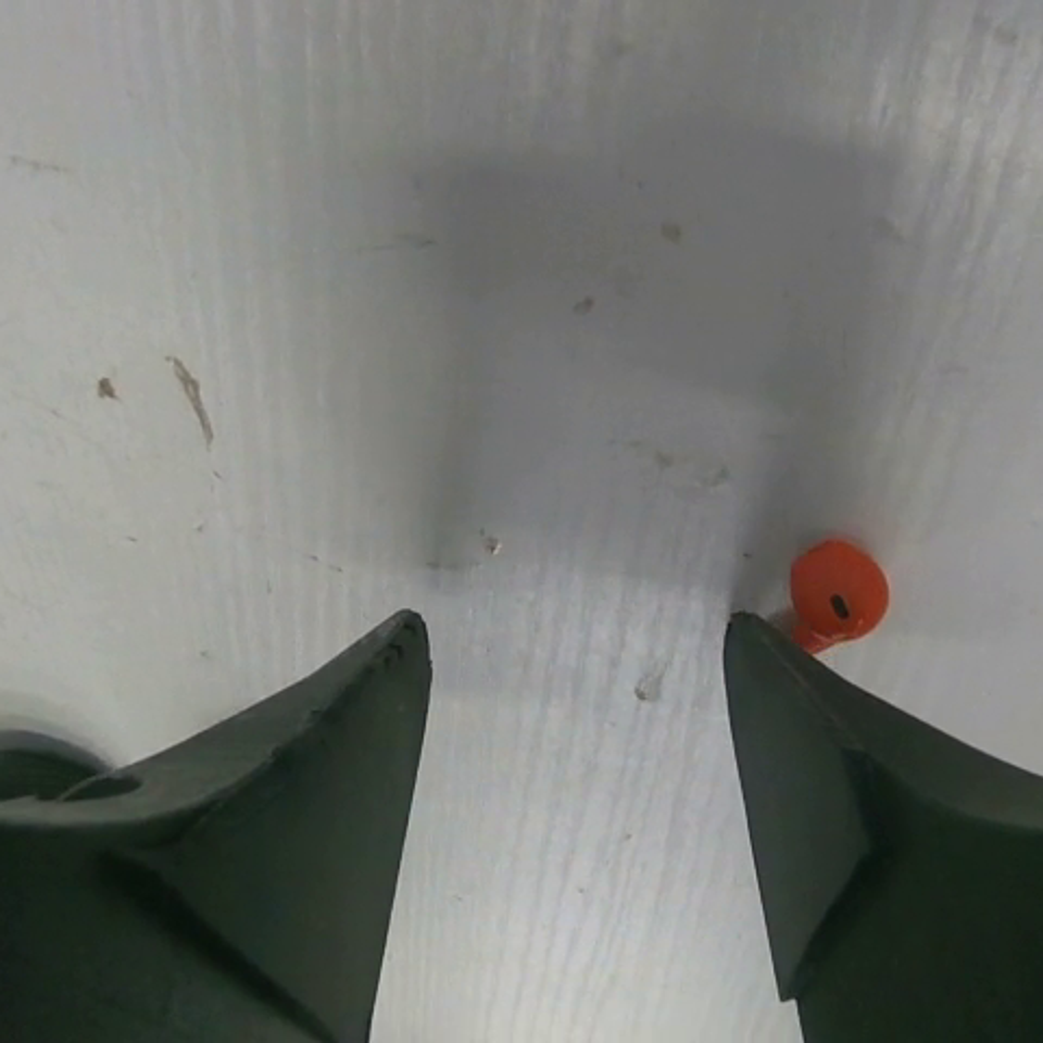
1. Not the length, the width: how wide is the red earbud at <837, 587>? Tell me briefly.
0.6 inches wide.
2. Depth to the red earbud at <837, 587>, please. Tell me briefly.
Around 5.5 inches.
